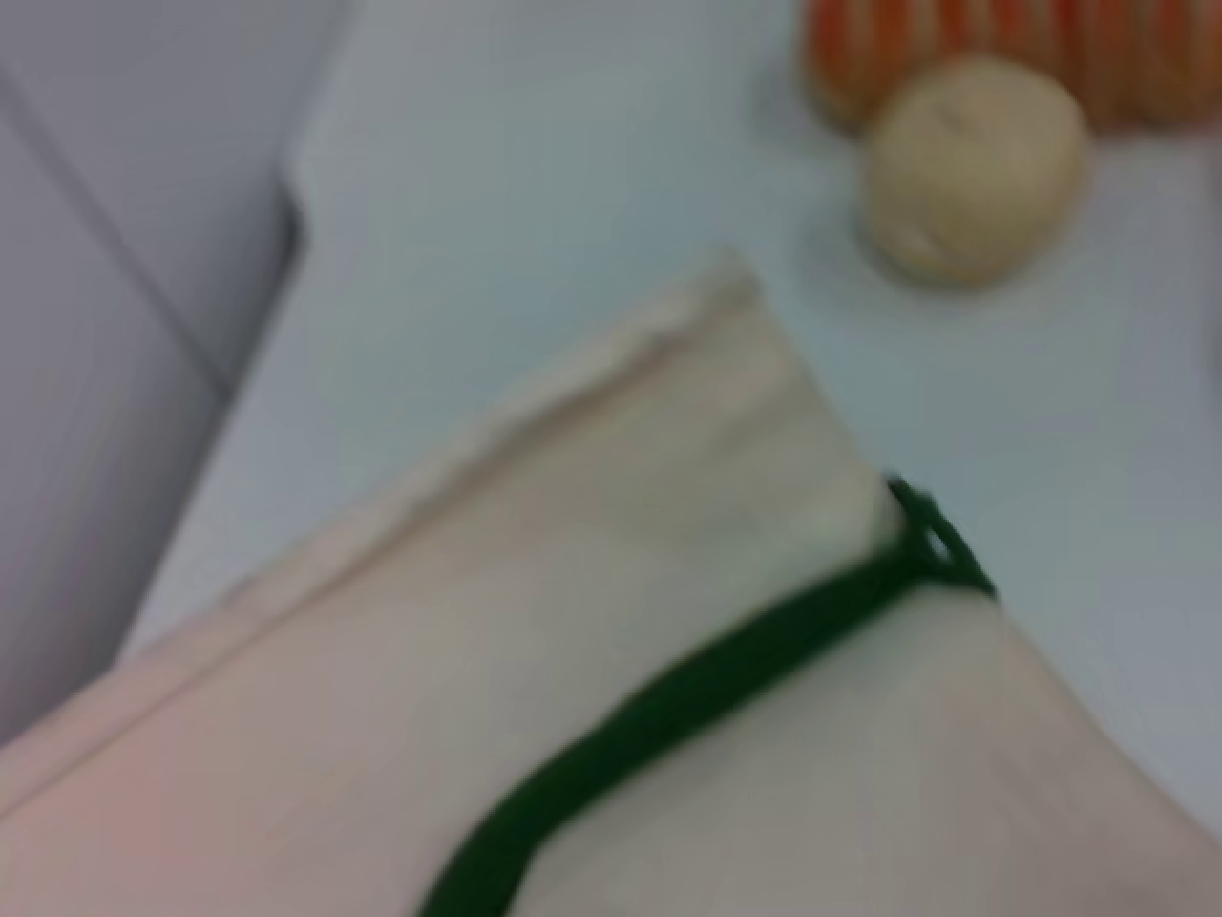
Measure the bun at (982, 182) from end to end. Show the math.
Actual span: about 6.0 cm
Edges: (894, 94), (1047, 247)
Span in the image = sqrt((1047 - 894)^2 + (247 - 94)^2) = 216 px
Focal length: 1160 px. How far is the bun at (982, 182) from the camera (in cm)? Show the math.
Depth = focal length * actual span / span in the image = 1160 * 6.0 / 216 = 32.2 cm
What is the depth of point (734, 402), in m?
0.315
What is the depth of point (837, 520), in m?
0.288
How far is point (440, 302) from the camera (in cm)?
38.6
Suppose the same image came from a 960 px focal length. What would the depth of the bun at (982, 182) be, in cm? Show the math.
Depth = focal length * actual span / span in the image = 960 * 6.0 / 216 = 26.7 cm
